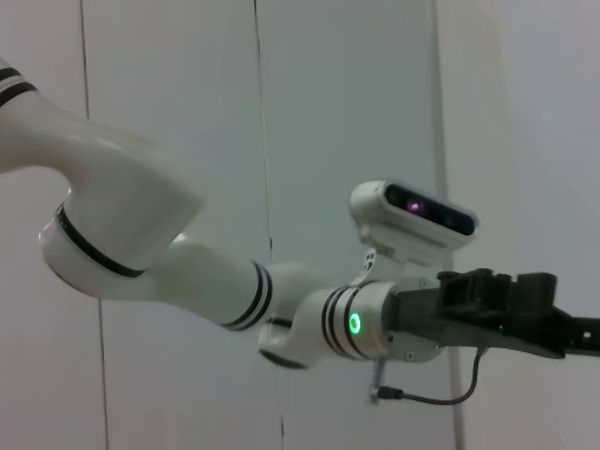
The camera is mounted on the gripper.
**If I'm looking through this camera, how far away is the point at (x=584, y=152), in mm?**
Around 831 millimetres.

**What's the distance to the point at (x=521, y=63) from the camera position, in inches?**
Around 39.1 inches.

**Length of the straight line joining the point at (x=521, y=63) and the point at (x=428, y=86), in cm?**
Around 42.3 centimetres.

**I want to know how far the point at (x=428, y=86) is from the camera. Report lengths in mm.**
Around 1410 millimetres.

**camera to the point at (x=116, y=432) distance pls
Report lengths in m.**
Around 1.305 metres.

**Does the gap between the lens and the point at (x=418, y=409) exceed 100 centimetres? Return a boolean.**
True

